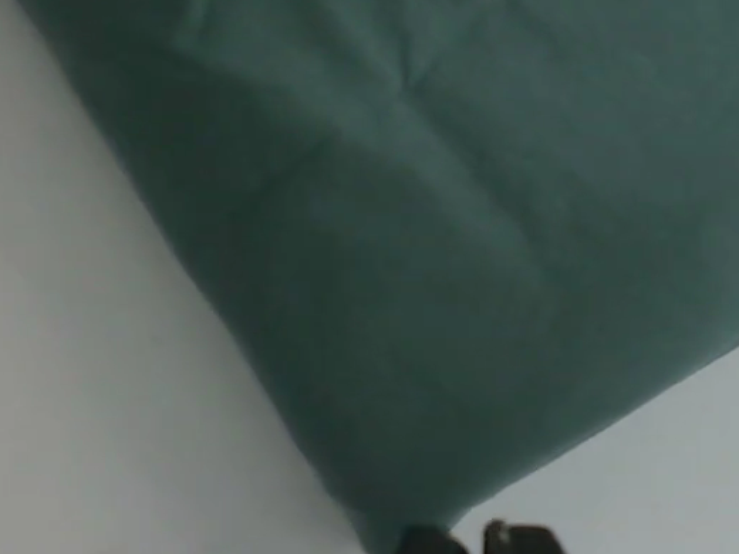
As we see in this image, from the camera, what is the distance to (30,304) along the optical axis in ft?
1.20

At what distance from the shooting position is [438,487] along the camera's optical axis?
328 mm

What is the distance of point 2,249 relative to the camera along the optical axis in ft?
1.21

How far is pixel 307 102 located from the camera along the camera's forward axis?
0.32 metres

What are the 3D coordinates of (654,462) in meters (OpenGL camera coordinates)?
(0.086, -0.056, -0.383)

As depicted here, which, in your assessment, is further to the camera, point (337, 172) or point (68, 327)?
point (68, 327)

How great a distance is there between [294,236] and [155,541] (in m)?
0.10

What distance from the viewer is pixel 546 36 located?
0.34 m

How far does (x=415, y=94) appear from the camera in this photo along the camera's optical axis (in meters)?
0.33

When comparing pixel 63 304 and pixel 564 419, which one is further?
pixel 63 304

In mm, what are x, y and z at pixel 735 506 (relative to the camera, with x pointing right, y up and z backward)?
(112, -70, -385)

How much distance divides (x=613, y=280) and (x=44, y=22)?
0.534ft

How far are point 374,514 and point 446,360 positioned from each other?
46 millimetres

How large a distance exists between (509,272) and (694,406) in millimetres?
98

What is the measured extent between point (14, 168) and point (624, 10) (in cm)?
17.5

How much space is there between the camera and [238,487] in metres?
0.37

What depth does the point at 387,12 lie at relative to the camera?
0.33 meters

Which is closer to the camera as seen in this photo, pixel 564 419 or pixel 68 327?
pixel 564 419

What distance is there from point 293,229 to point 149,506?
0.314 feet

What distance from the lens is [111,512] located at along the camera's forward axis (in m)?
0.36

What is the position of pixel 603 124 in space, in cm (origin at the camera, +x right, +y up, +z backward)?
(6.1, 4.0, -33.0)
